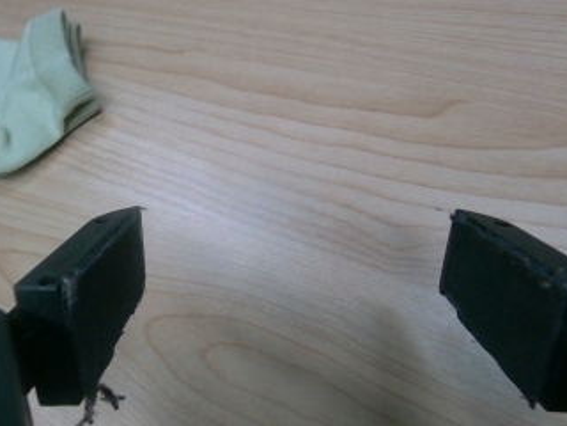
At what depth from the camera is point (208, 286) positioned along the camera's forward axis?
131 mm

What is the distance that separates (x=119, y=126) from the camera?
174 millimetres

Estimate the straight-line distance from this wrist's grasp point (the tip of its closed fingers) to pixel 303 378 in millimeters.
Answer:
43

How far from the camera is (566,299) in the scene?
0.212 feet

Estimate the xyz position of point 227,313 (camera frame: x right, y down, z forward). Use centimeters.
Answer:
(-1.9, 3.3, 12.6)

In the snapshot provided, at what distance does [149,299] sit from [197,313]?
18 mm

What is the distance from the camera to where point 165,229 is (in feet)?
0.472

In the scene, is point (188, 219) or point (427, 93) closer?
point (188, 219)

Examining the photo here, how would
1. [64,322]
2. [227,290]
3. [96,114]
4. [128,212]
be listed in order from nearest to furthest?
[64,322], [128,212], [227,290], [96,114]

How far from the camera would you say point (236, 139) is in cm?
16.5

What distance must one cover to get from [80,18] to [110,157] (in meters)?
0.119

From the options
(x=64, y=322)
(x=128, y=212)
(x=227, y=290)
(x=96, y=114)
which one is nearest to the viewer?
(x=64, y=322)

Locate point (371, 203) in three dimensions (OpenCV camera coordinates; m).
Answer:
(0.032, -0.004, 0.144)

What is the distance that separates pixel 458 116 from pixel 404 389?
110mm

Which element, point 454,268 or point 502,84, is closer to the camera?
point 454,268

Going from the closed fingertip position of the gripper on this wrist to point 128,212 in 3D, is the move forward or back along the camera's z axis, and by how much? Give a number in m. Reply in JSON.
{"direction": "back", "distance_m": 0.022}

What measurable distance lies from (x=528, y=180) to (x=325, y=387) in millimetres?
104

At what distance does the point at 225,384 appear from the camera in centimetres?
11.5

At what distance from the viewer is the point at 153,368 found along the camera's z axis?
0.389ft

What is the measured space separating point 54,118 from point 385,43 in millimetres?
163

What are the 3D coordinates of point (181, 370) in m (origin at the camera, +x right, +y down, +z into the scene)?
(-0.032, 0.049, 0.118)

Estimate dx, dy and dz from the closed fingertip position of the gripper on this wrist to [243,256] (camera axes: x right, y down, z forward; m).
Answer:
(-0.015, 0.009, 0.024)

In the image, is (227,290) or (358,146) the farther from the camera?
(358,146)

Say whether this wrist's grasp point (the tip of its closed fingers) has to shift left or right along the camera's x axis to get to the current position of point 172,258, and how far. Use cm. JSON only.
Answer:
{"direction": "left", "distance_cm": 4.1}

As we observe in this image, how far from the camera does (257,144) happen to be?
162 millimetres

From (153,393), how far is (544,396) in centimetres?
9.9

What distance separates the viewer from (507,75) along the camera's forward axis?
17.3cm
